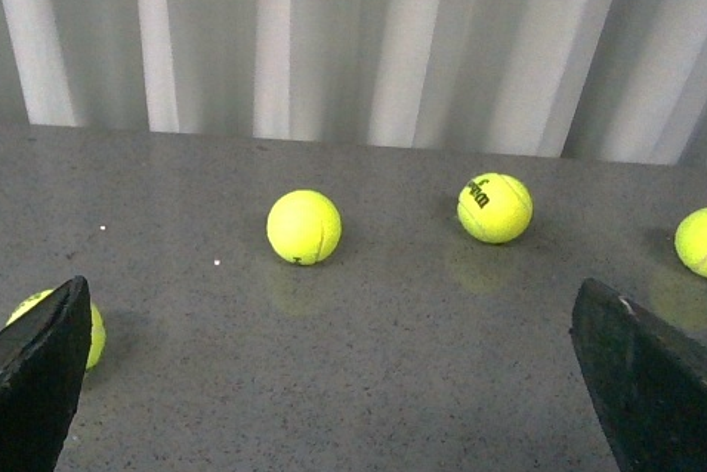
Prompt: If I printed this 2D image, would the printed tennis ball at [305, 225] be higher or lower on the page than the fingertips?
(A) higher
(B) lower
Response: A

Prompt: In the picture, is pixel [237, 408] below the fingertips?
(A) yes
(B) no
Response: A

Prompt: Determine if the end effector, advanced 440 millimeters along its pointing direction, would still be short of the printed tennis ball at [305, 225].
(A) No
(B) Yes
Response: A

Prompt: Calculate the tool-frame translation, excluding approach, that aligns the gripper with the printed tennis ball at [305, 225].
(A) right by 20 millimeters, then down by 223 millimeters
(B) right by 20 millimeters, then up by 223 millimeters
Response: A

